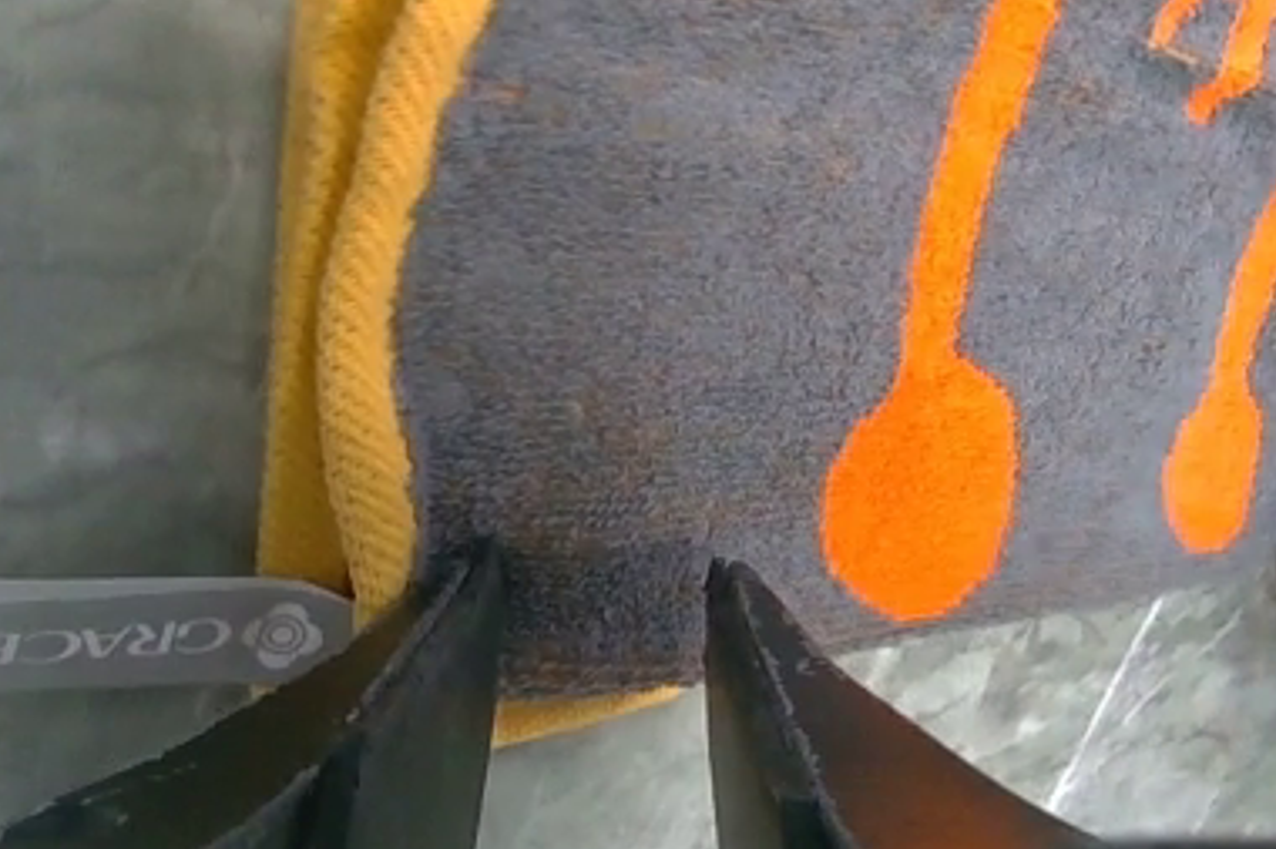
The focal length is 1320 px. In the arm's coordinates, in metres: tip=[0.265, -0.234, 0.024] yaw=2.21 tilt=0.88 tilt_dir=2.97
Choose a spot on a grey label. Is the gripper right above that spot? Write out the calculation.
Grey label: at (18, 629)
Where the gripper would land: (593, 583)
Offset right in the picture ≈ -0.057 m
Offset up in the picture ≈ 0.007 m (measured parallel to the ground, though from here the point appears below the landing spot)
Picture right, in the arm's axes = (cos(yaw), sin(yaw)) = (cos(2.21), sin(2.21)) = (-0.597, 0.803)
Picture up, in the arm's axes = (-sin(yaw), cos(yaw)) = (-0.803, -0.597)
Move = offset right × picture right + offset up × picture up = -0.057 × (-0.597, 0.803) + 0.007 × (-0.803, -0.597) = (0.028, -0.050) m
Target = tip + move = (0.265, -0.234) + (0.028, -0.050) = (0.293, -0.284) m
Distance to move = √(0.028² + (-0.050)²) = 0.057 m
Lined up (within 0.02 m)? 0.057 ≥ 0.02, so no
